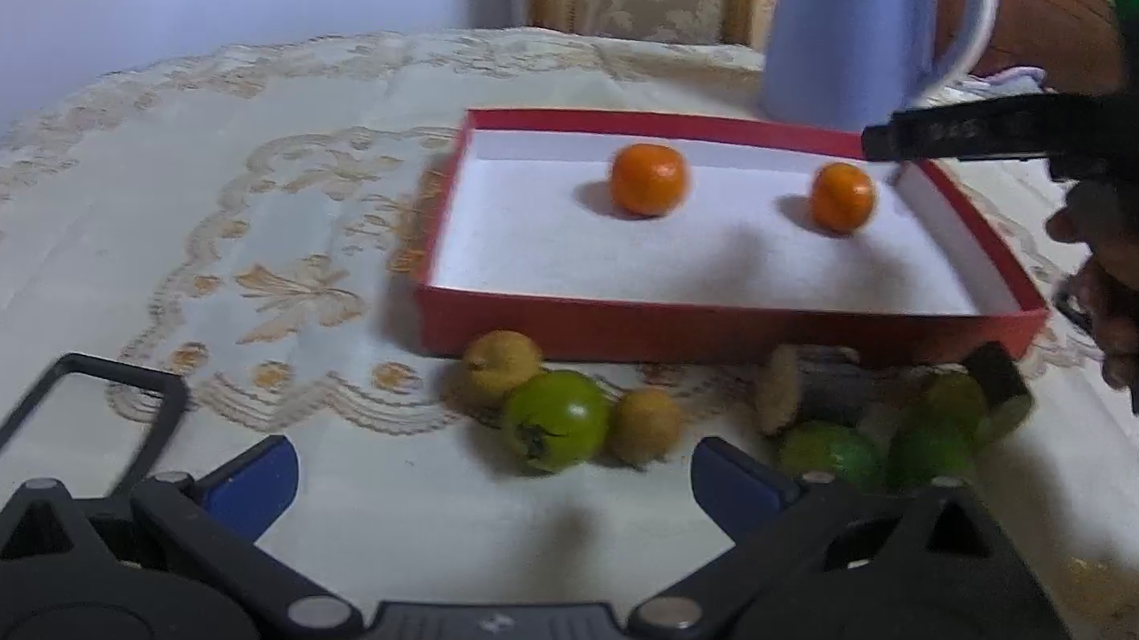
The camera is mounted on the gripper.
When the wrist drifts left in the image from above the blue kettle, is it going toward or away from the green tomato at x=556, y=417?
toward
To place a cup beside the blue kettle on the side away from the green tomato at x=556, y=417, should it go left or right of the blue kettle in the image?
right
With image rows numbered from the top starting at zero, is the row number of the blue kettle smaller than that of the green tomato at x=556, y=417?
yes
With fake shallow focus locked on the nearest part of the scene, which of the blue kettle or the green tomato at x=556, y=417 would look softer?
the blue kettle
